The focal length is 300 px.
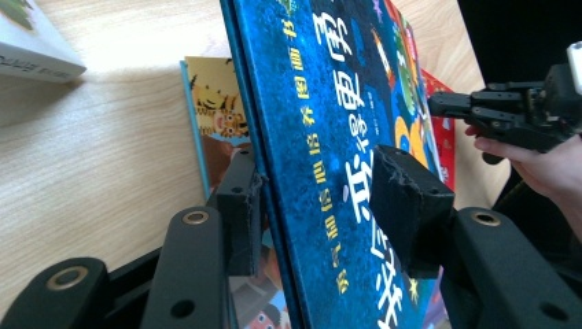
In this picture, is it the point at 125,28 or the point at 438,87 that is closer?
the point at 125,28

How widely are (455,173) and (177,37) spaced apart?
0.353 m

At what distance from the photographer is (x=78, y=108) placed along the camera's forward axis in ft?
0.526

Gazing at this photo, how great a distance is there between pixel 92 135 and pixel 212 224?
5.27 inches

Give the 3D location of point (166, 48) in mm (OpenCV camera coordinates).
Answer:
(-80, -75, 191)

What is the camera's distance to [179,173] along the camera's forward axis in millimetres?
188

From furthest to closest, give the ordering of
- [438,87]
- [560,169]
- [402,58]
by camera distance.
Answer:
1. [438,87]
2. [560,169]
3. [402,58]

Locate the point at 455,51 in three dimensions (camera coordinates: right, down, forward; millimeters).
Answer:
(241, -166, 434)

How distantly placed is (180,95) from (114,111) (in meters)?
0.040

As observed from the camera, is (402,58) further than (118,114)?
Yes

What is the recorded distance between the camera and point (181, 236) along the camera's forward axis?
0.213 feet

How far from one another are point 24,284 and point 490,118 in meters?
0.377

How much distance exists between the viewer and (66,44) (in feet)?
0.497

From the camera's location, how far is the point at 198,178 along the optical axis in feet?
0.638

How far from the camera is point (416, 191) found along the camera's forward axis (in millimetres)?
78

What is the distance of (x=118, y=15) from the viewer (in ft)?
0.580

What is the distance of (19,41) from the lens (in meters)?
0.108

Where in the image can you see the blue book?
(330, 170)
